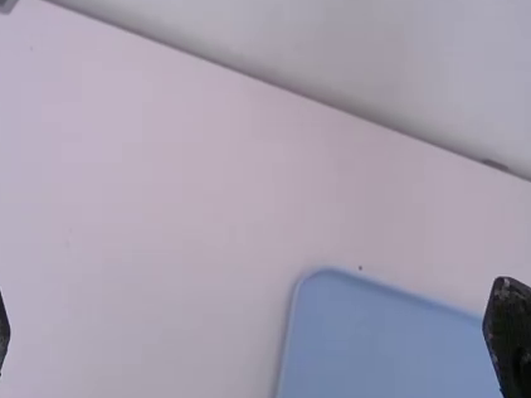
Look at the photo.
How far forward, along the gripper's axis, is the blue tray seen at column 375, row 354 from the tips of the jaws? 8.3 inches
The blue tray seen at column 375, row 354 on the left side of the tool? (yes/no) no
